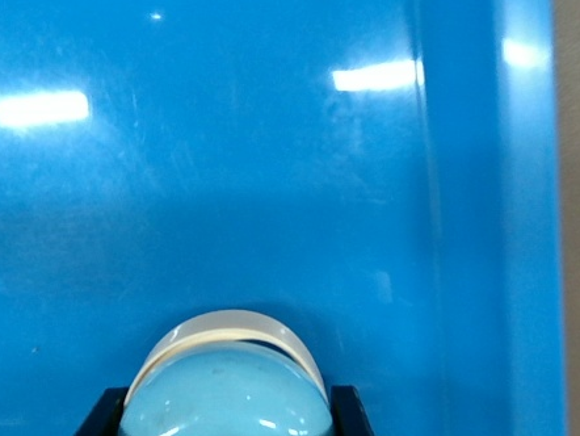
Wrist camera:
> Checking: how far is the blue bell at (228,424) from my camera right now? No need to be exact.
Around 5 in.
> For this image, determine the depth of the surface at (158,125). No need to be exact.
That's 6 in.
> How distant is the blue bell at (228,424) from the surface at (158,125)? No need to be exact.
It comes to 4 in.
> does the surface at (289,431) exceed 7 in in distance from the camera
No.
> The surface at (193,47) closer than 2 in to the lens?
No.
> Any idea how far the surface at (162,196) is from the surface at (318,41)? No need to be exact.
Roughly 3 in in a straight line.
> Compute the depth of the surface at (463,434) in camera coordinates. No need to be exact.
Roughly 6 in.
